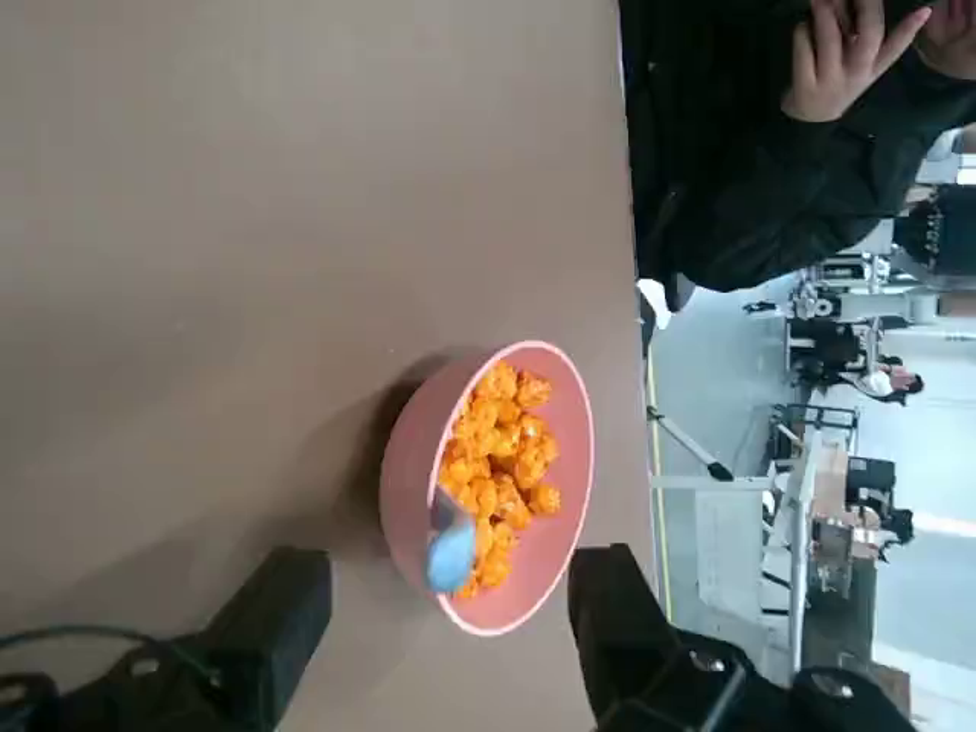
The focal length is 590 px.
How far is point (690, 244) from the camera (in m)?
0.799
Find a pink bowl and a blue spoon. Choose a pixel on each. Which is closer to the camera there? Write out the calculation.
Pink bowl: at (421, 433), depth ≈ 23.6 cm
Blue spoon: at (452, 545), depth ≈ 16.0 cm
Compare the depths: 16.0 < 23.6
Closer: blue spoon
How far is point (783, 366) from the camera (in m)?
5.952
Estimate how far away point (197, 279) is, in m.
0.195
